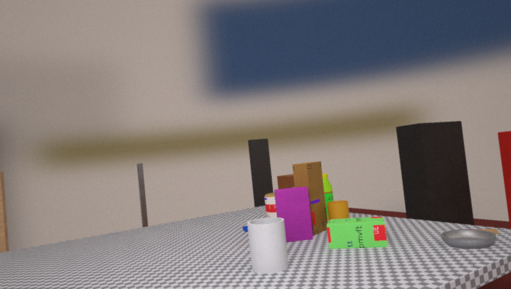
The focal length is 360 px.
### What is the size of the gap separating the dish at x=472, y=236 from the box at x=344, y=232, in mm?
107 mm

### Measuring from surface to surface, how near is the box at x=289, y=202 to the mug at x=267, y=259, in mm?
131 mm

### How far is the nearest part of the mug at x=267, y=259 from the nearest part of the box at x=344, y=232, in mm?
125 mm

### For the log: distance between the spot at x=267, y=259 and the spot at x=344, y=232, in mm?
208 mm

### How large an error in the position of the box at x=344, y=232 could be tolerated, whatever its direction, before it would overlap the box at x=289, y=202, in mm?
57 mm

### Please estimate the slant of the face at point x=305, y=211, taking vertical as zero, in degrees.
0°

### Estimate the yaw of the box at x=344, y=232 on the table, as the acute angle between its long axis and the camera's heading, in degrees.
75°

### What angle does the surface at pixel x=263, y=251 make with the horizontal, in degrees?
89°

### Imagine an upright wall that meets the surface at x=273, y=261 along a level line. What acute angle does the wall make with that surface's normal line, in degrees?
89°

